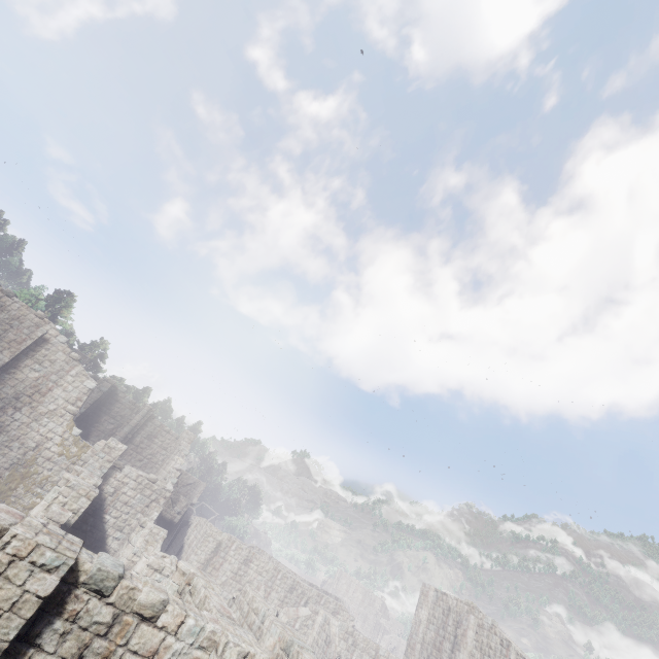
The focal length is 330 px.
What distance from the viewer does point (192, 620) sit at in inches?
291

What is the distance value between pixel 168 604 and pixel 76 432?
20717 millimetres

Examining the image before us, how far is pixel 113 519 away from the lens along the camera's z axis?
22.5 m

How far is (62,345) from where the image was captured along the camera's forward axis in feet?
77.4

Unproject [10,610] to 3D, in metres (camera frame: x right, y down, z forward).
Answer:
(-5.66, 4.98, 5.85)

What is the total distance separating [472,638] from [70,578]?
103 ft

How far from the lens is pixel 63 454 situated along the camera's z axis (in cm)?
2203

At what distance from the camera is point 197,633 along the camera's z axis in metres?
7.39

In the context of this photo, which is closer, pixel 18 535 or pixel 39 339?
pixel 18 535

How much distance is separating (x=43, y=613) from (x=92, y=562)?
0.95 m

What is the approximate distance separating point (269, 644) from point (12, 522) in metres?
10.4

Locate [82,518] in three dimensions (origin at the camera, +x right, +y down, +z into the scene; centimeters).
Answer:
(-1624, 1245, 2170)

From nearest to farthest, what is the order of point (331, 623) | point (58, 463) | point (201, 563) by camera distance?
point (58, 463) → point (331, 623) → point (201, 563)

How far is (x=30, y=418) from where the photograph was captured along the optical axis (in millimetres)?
21672

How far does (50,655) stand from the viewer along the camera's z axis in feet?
20.3

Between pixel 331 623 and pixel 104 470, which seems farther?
pixel 331 623

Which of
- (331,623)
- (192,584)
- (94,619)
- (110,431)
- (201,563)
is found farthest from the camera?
(110,431)

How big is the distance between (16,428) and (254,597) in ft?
60.9

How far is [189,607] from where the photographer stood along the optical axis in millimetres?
7863

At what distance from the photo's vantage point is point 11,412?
21281 mm

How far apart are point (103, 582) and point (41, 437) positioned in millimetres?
20743

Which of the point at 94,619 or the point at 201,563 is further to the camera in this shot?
the point at 201,563

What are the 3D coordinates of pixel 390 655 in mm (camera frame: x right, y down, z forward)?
(5087, 27060, 27359)
